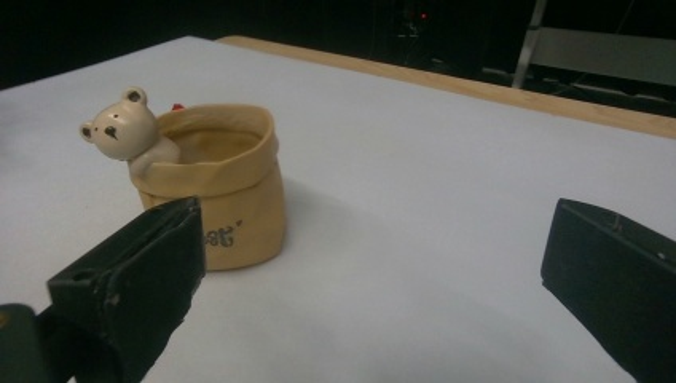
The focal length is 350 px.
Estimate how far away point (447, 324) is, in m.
0.174
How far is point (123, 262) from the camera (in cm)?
6.0
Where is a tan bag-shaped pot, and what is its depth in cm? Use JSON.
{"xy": [227, 171], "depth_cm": 16.3}
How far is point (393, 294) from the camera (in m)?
0.189
